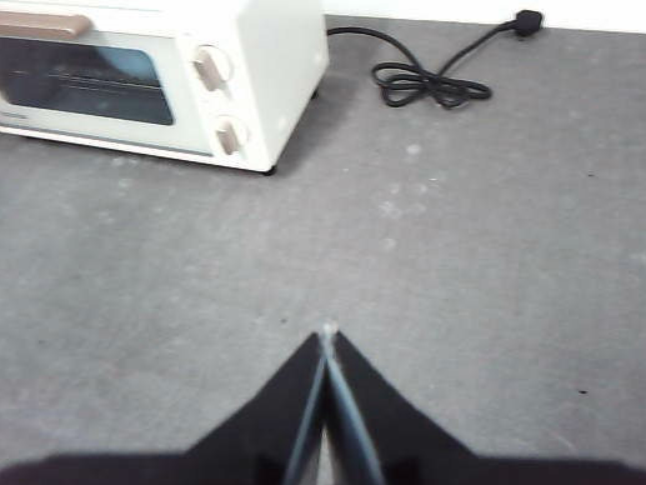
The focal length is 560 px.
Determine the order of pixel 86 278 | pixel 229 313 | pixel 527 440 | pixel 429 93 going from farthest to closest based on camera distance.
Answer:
pixel 429 93
pixel 86 278
pixel 229 313
pixel 527 440

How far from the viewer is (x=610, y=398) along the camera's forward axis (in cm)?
42.8

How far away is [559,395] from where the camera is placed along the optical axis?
434 mm

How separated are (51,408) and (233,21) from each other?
0.35 m

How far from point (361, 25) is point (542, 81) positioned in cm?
27.4

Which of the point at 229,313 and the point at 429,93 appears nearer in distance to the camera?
the point at 229,313

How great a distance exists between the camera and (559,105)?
0.65m

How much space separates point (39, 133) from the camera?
0.66 meters

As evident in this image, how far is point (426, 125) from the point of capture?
654 millimetres

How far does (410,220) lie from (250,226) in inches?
6.41

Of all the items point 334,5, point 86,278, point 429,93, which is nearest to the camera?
point 86,278

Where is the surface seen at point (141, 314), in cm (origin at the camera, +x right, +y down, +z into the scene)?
(-16.6, 6.6, 52.0)

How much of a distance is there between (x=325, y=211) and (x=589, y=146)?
0.960 ft

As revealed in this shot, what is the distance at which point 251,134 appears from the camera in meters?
0.55

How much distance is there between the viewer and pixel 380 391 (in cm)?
9.8

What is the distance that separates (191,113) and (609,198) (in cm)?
41.9

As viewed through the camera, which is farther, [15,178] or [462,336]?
[15,178]

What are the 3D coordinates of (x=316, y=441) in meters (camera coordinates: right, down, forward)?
(-0.001, 0.040, 0.115)

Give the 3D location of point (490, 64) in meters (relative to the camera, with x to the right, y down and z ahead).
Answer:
(0.214, -0.228, 0.719)

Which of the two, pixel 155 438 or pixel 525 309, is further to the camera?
pixel 525 309

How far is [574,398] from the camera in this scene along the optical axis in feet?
1.42

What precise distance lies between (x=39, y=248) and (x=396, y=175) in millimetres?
379

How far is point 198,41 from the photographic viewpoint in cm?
48.2
